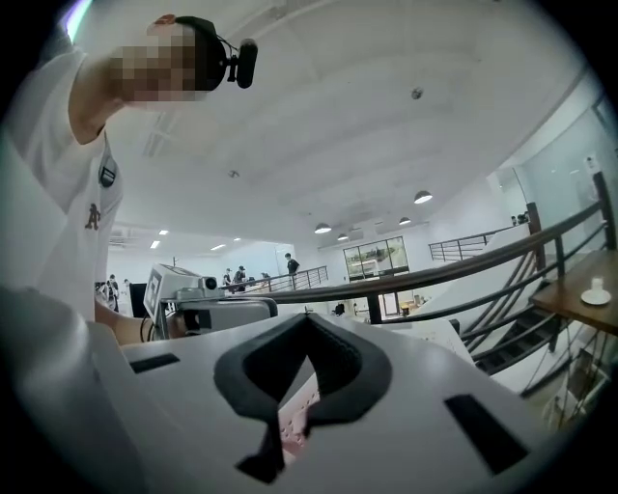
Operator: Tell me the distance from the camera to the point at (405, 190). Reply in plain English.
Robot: The point at (405, 190) is at a depth of 470 cm.
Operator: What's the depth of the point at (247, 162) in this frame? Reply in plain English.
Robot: The distance from the camera to the point at (247, 162) is 292 cm.
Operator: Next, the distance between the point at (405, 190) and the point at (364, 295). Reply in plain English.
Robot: The estimated distance from the point at (364, 295) to the point at (405, 190) is 564 cm.
